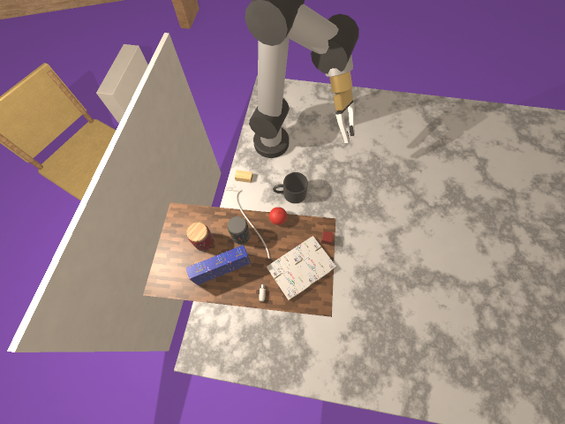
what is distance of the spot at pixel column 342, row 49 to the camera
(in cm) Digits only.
77.8

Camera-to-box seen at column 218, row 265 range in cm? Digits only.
88.6

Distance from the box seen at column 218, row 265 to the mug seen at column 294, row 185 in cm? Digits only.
39.7

